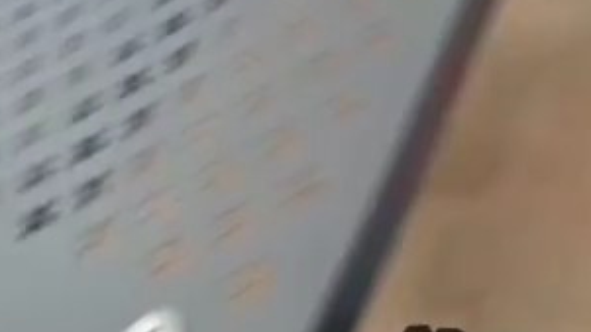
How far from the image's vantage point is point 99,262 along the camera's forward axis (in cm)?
10.1

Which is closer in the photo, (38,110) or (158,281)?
(158,281)

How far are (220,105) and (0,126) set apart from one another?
0.048 meters

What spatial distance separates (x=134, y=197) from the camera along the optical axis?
106 millimetres

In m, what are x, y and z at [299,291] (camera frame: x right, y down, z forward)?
(0.001, 0.017, 0.084)

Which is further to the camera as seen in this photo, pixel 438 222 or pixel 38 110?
pixel 438 222

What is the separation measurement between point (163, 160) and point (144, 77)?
0.072 feet

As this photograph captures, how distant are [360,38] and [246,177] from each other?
31 mm

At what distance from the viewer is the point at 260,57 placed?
11.5 cm

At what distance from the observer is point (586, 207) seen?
22.0cm

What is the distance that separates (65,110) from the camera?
0.413 ft

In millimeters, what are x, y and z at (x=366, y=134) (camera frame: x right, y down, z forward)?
(11, -5, 96)

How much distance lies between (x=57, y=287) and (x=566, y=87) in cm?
21.9

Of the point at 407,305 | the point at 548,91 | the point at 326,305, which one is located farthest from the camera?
the point at 548,91

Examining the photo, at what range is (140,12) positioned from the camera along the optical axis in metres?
0.136

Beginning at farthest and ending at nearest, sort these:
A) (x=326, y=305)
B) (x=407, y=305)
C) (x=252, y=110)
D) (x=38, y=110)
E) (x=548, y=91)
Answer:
(x=548, y=91), (x=407, y=305), (x=38, y=110), (x=252, y=110), (x=326, y=305)

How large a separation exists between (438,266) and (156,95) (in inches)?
5.67

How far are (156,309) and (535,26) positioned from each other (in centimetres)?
24.1

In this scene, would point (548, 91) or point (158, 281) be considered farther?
point (548, 91)

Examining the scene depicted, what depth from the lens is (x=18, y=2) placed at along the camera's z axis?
0.156 meters

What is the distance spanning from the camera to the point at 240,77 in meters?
0.114

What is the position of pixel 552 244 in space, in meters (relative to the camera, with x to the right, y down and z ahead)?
(0.092, 0.028, 0.217)

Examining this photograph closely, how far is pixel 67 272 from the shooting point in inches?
4.01
